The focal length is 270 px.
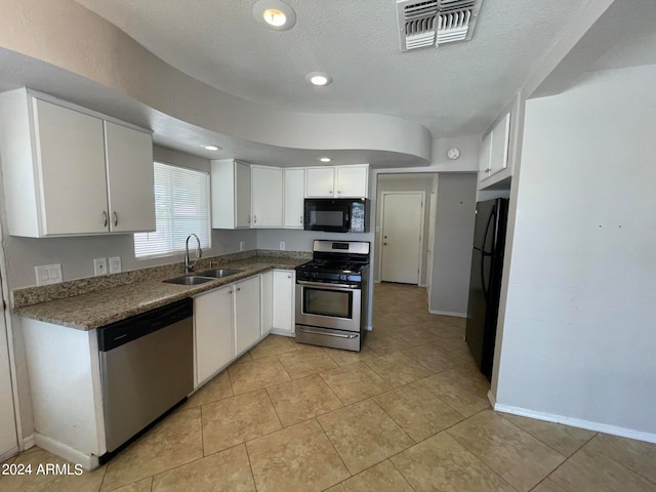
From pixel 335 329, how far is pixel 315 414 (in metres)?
1.06

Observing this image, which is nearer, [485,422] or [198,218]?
[485,422]

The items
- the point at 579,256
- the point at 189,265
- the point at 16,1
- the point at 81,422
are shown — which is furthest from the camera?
the point at 189,265

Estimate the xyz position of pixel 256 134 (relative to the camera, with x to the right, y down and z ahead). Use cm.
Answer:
(-61, -96, 230)

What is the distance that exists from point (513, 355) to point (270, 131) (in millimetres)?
2680

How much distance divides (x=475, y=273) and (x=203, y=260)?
2.95m

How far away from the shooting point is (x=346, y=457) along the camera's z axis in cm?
166

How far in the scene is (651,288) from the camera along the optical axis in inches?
68.8

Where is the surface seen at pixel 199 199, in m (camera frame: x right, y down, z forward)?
(-1.44, -0.52, 3.01)

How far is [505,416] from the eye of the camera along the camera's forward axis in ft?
6.68

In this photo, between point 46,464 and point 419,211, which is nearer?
point 46,464

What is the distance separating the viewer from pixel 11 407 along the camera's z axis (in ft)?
5.31

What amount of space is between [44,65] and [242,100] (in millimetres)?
1221

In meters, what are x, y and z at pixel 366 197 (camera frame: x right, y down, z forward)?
(0.45, -0.57, 3.13)

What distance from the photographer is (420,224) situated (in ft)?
19.0

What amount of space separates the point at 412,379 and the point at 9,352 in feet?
9.50

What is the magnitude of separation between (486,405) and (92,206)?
10.4 feet

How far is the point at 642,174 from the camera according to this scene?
1712 millimetres

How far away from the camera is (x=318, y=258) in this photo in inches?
141

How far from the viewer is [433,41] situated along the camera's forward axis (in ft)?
4.74

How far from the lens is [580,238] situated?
1.83m

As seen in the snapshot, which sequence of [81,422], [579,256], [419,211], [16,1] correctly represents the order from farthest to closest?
1. [419,211]
2. [579,256]
3. [81,422]
4. [16,1]

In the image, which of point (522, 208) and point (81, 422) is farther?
point (522, 208)
